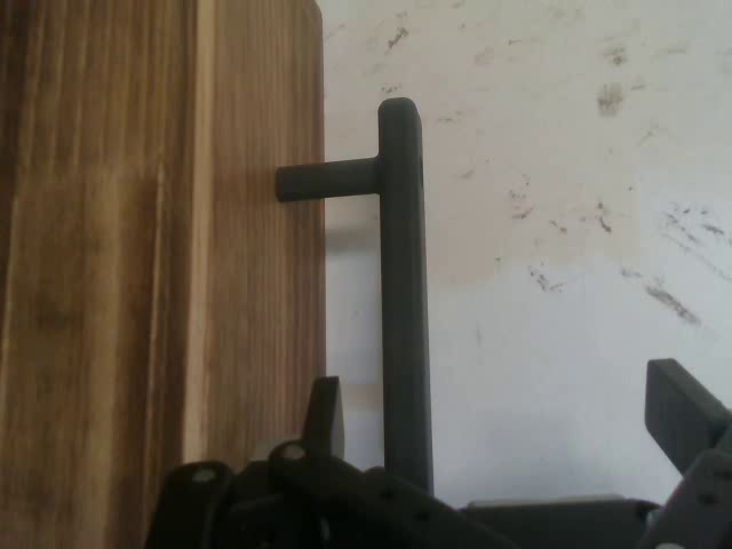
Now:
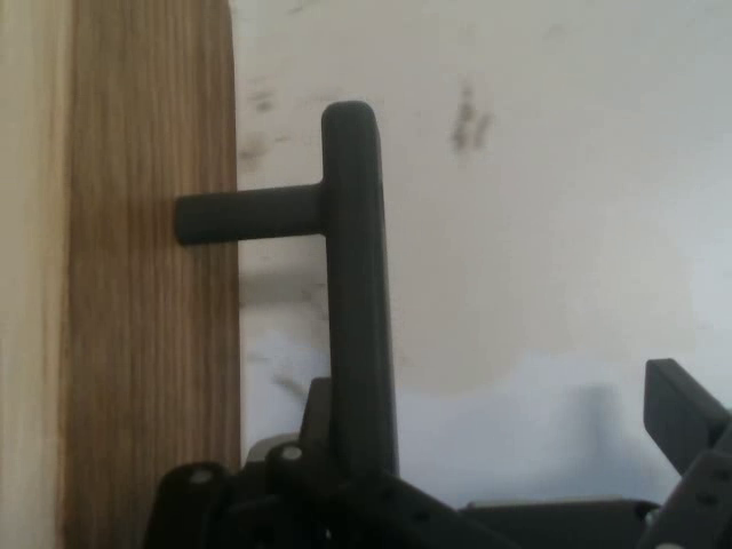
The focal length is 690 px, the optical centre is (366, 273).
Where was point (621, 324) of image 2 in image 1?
out of view
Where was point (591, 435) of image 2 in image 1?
out of view
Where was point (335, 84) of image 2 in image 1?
[690, 36]
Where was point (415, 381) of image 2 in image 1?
out of view
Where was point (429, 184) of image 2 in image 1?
out of view
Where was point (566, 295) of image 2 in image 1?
out of view
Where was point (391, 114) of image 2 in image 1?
out of view
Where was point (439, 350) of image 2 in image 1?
out of view
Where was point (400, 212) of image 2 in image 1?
out of view
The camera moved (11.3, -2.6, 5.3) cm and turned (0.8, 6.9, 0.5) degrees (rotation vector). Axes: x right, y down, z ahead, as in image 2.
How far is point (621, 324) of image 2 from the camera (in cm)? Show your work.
Same point in image 1: out of view, so can't triangulate
Estimated depth: about 23.0 cm
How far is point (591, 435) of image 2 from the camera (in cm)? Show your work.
Same point in image 1: out of view, so can't triangulate
Estimated depth: about 22.5 cm
